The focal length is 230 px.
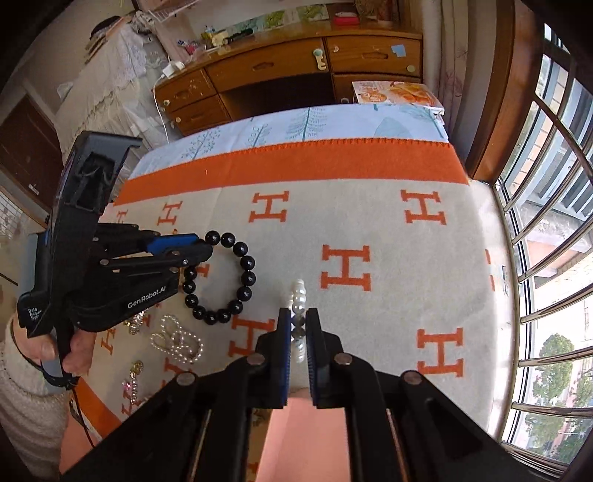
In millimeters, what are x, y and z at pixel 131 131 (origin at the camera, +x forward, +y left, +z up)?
(844, 902, 673)

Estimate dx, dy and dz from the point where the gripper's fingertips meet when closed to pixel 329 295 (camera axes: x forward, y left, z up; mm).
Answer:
(72, -28, 1)

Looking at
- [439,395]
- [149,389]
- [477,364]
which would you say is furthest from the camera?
[149,389]

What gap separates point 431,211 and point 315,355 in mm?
204

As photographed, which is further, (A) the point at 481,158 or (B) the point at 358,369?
(A) the point at 481,158

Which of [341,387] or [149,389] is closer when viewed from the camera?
[341,387]

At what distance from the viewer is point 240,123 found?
14.65 inches

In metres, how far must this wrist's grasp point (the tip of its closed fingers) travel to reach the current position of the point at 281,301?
0.083

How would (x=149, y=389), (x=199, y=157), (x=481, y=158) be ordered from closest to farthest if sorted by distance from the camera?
1. (x=149, y=389)
2. (x=199, y=157)
3. (x=481, y=158)

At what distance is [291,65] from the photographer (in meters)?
0.619

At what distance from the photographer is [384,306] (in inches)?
7.25

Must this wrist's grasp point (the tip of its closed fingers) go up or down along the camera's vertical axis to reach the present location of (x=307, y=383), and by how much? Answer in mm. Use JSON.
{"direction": "down", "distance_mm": 73}

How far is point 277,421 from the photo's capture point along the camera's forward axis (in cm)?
13.0

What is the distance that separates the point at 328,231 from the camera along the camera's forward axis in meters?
0.227

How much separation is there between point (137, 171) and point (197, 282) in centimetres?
40.8

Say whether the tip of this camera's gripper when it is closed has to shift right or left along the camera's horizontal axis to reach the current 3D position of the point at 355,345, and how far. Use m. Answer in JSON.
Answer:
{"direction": "right", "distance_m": 0.048}

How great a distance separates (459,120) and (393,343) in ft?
2.956

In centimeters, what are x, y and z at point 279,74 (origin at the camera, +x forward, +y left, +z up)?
(66.2, 6.8, 69.1)

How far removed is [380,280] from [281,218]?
0.125m

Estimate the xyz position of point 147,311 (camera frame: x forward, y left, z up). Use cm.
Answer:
(24.5, 19.8, -7.4)

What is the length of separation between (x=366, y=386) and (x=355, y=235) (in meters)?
0.173

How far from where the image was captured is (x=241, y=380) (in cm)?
6.5

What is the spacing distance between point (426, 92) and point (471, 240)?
0.576 m

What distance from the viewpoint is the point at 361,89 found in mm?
505

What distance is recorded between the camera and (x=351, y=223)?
22.5 centimetres

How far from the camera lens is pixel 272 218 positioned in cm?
25.2
